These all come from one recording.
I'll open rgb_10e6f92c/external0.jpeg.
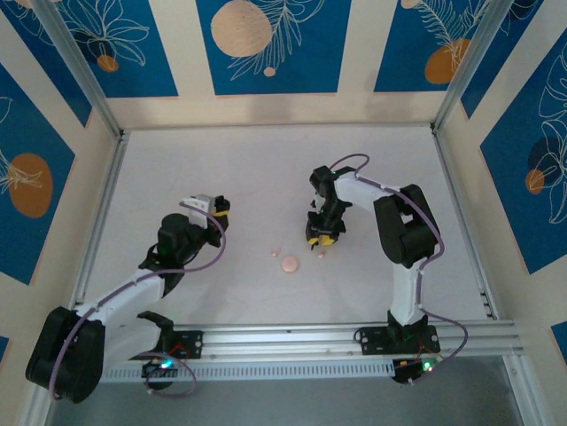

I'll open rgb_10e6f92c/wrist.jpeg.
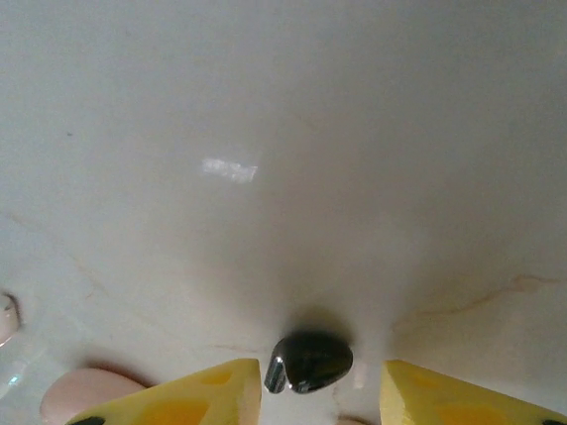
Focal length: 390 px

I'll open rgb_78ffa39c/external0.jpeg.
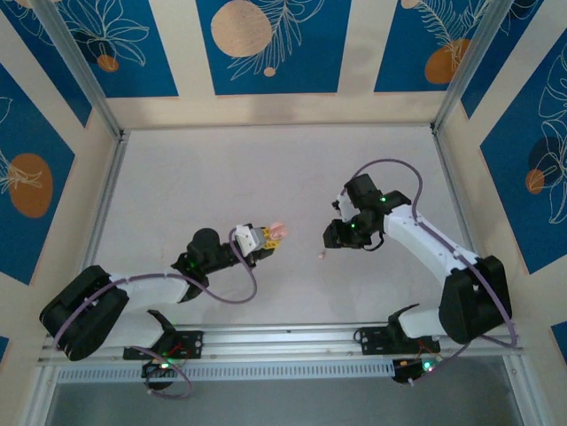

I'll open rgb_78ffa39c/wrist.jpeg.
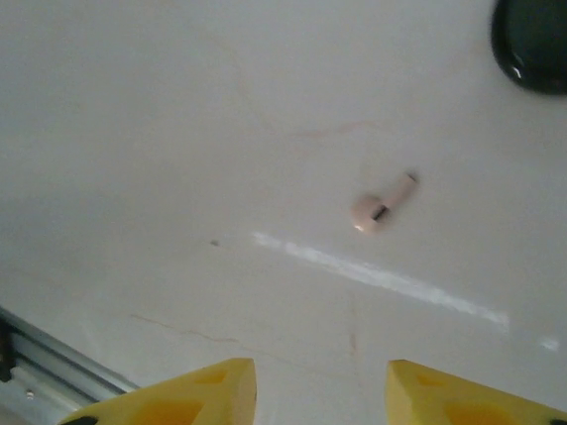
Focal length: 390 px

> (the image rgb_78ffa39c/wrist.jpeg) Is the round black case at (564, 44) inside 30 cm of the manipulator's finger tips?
Yes
